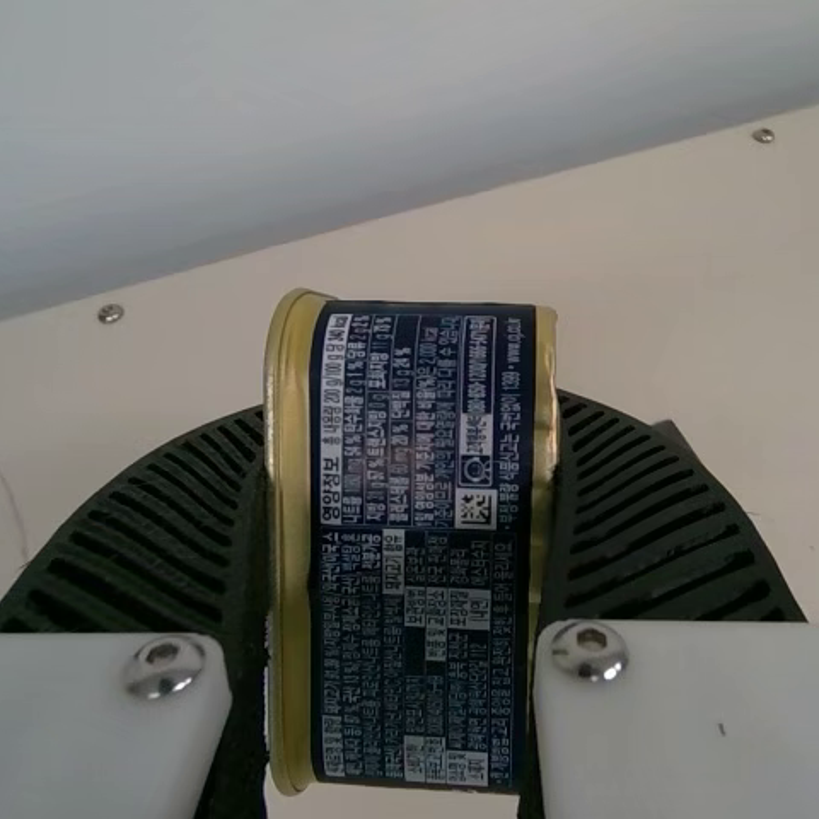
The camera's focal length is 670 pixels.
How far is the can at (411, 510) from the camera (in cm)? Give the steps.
Actual span ≈ 8.0 cm
Endpoints: (411, 302), (411, 785)
Span in the image = 785 − 302 = 483 px
Distance from the camera = focal length × actual span / span in the image = 670 × 8.0 / 483 = 11.1 cm
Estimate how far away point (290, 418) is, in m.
0.11
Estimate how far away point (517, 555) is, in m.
0.10
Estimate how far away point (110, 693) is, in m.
0.06
